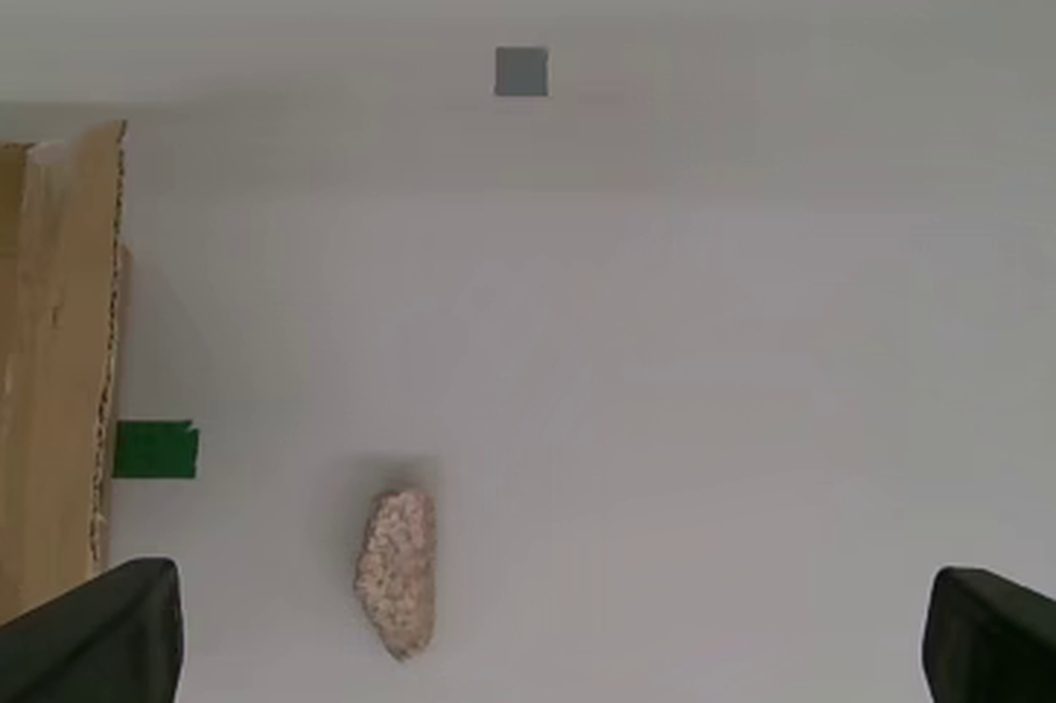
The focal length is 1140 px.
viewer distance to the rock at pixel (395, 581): 46.8 centimetres
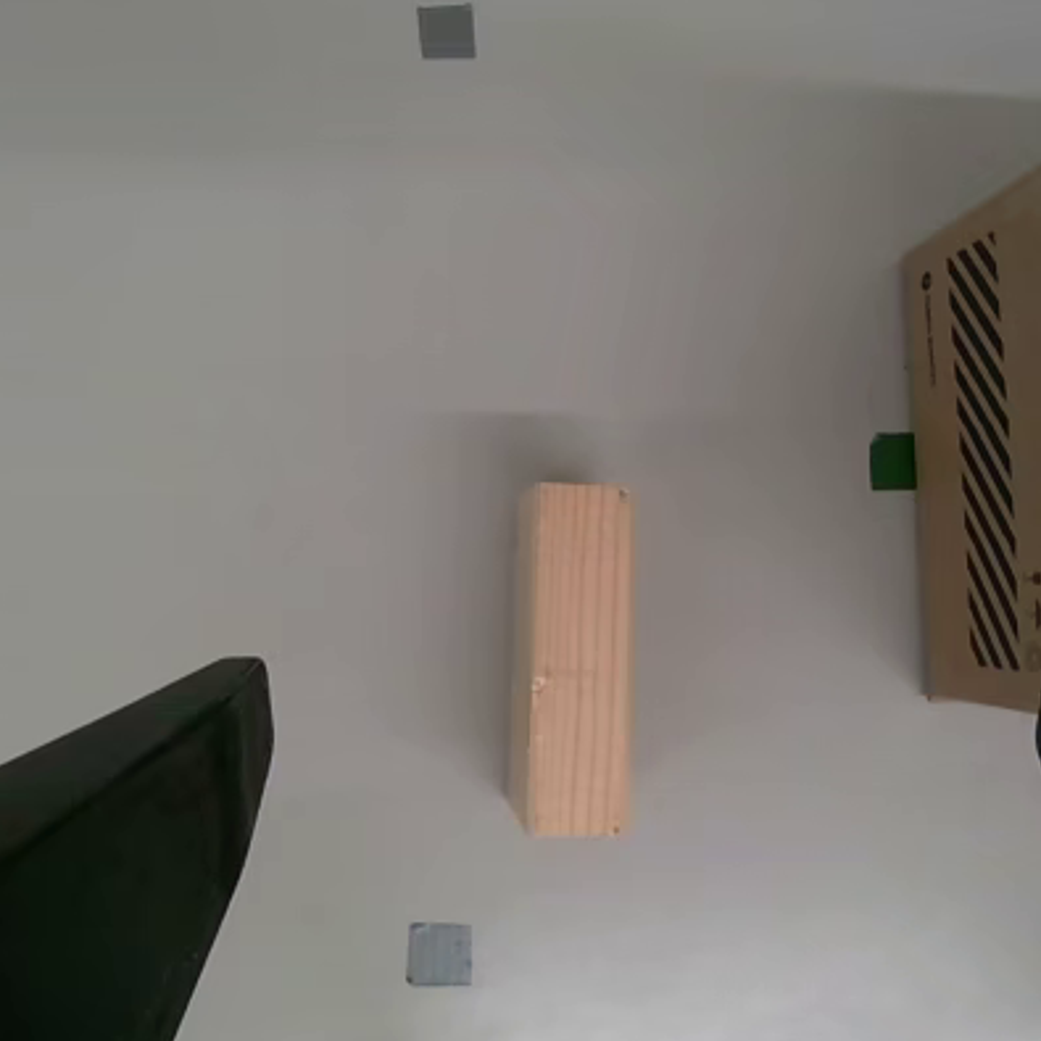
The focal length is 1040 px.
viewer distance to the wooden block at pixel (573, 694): 36.5 centimetres
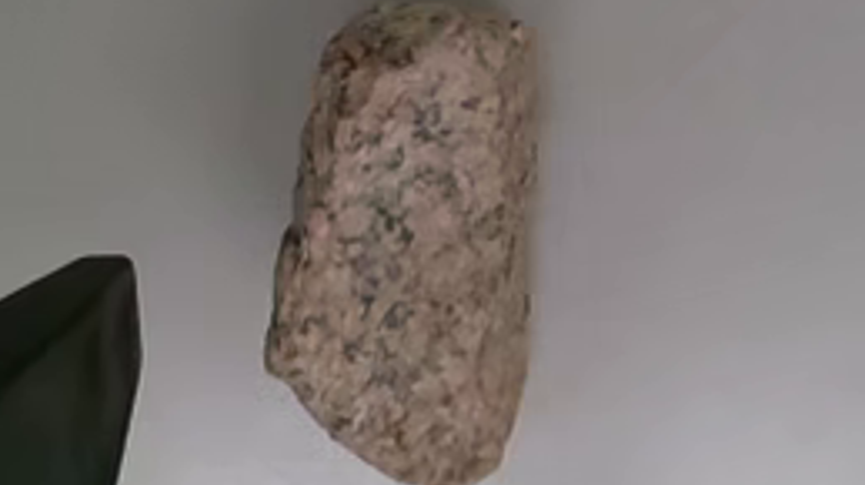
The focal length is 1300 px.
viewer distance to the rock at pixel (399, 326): 15.3 centimetres
